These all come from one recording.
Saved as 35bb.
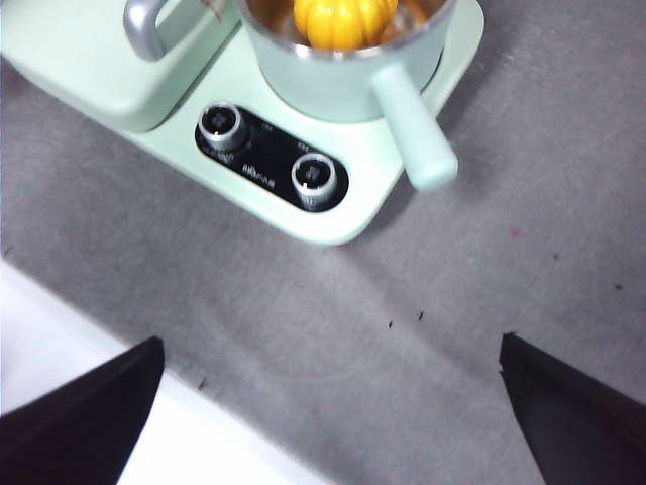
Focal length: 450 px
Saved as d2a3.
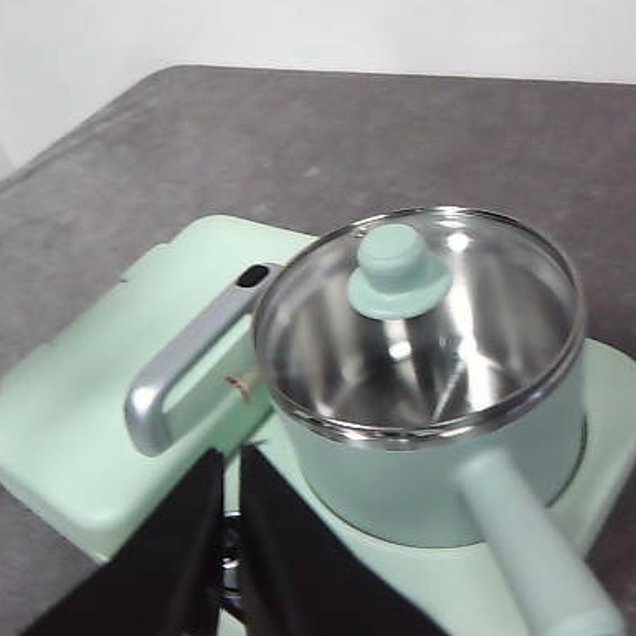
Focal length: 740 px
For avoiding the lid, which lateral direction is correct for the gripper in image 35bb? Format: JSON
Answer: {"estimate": "right"}
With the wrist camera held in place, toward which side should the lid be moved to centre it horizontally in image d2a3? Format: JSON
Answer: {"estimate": "left"}
